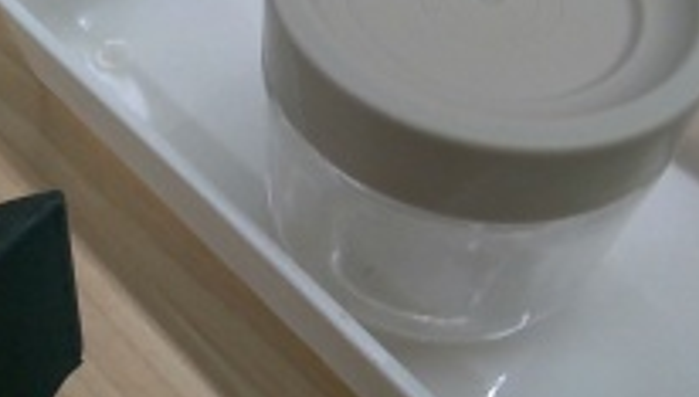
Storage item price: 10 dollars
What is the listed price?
The listed price is 10 dollars.
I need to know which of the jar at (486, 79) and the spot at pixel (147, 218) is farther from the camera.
the spot at pixel (147, 218)
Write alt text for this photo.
A clear jar with a beige-grey lid sits in a white tray.
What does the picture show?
It shows a clear container with a greyish lid on a white tray, with a wood-look surface beneath and a dark object at the left edge.
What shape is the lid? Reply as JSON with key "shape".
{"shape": "round"}
